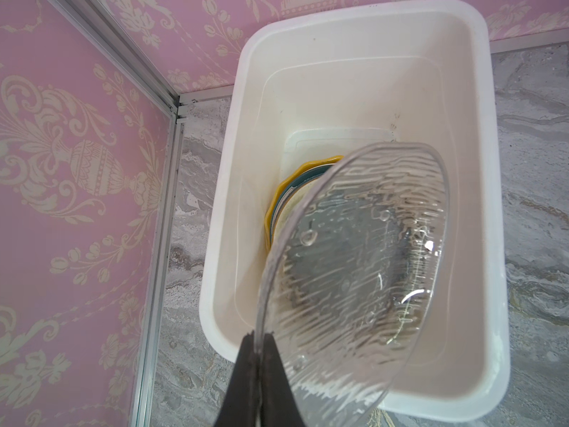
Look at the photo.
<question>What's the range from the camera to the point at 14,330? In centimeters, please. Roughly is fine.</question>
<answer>Roughly 25 cm.</answer>
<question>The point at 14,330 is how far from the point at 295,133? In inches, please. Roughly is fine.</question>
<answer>Approximately 18 in.</answer>
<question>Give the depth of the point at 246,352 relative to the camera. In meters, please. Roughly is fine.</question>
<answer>Close to 0.08 m.</answer>
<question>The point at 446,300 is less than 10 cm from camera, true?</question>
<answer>no</answer>
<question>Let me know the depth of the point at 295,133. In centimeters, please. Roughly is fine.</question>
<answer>Estimated at 43 cm.</answer>
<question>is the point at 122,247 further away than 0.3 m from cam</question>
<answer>yes</answer>
